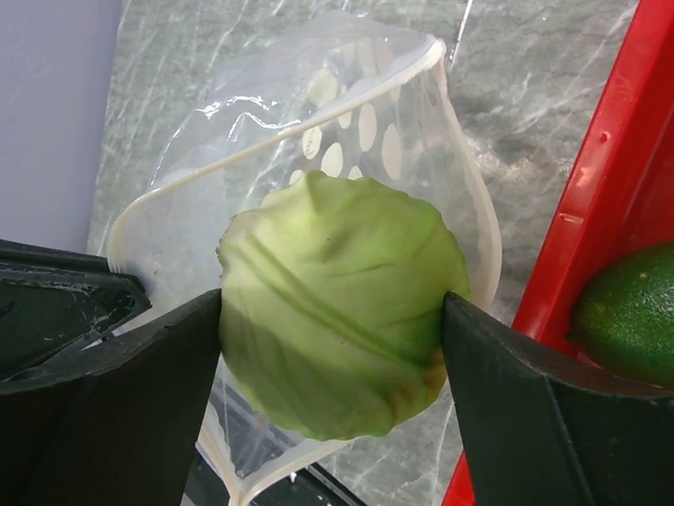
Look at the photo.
How far away along the pointing direction is the avocado @ (623,310) from the gripper fingertips?
1.3 cm.

Does the pale green cabbage @ (342,268) lie closer than 1.2 cm to the tips of the claw? (yes/no)
No.

For the next grasp on the avocado @ (623,310), shift left or shift right?
Right.

